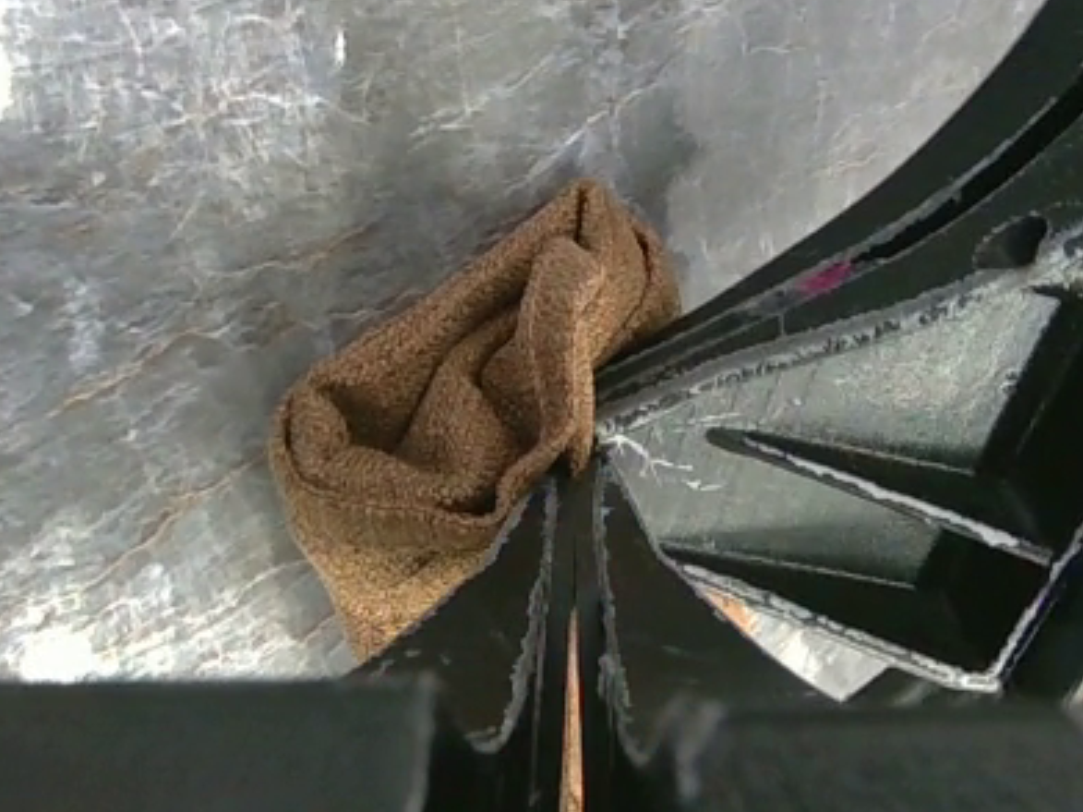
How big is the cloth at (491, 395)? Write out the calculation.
Physical span ~ 6.3 cm
Edge pixels: (301, 545), (667, 257)
Apparent span = sqrt((667 - 301)**2 + (545 - 257)**2) = 466 px
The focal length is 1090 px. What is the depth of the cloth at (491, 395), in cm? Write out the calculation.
Depth = focal length * physical span / apparent span = 1090 * 6.3 / 466 = 14.7 cm
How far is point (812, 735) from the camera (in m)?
0.03
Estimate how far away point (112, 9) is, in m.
0.11
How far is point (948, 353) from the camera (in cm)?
14.4
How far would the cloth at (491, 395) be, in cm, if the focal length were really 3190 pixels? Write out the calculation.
Depth = focal length * physical span / apparent span = 3190 * 6.3 / 466 = 43.1 cm
